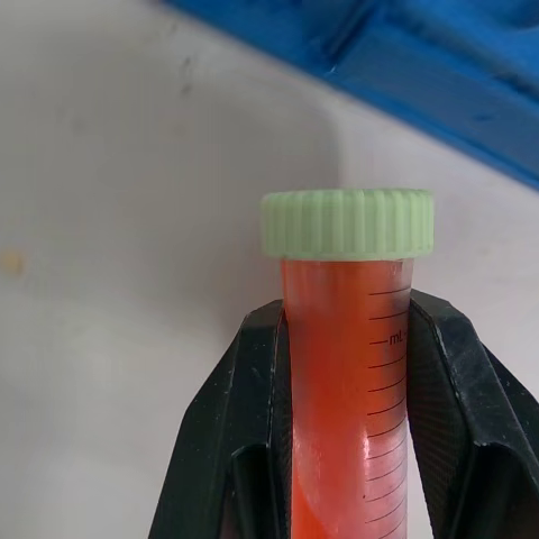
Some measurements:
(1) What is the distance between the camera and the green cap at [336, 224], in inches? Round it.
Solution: 3 inches
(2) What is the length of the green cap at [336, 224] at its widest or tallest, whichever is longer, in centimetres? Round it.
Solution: 3 centimetres
